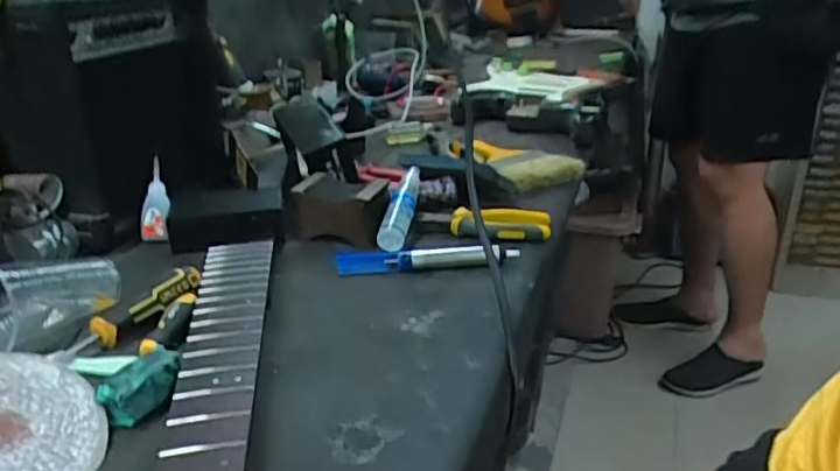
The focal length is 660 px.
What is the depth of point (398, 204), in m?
0.723
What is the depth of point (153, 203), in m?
0.735
